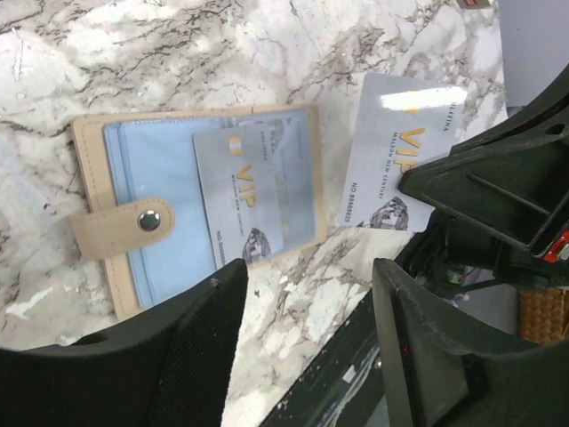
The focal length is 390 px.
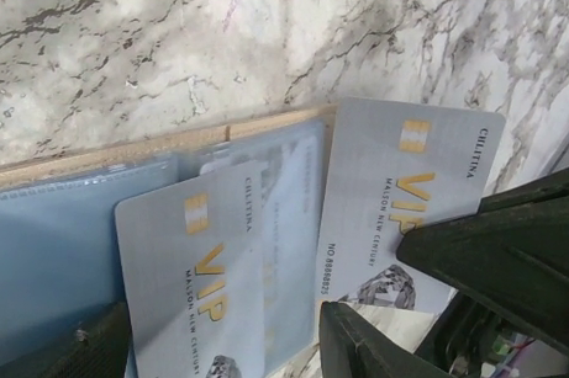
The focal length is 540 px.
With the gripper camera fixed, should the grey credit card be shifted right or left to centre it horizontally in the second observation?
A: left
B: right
B
